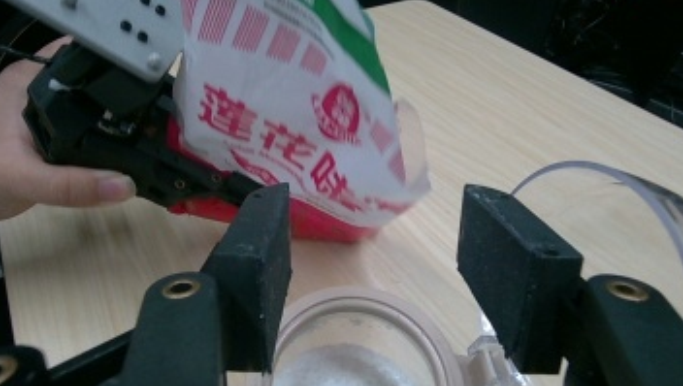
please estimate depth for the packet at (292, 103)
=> Roughly 19 centimetres.
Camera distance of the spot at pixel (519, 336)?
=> The spot at pixel (519, 336) sits about 8 centimetres away.
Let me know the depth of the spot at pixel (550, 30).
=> 155 centimetres from the camera.
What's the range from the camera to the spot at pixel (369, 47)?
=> 19 centimetres.
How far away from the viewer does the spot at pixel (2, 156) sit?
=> Approximately 20 centimetres.
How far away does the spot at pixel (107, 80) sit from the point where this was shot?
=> It's roughly 18 centimetres from the lens.
